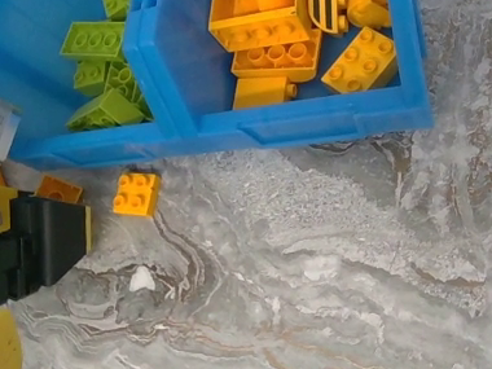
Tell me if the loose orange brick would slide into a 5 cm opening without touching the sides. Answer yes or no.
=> yes
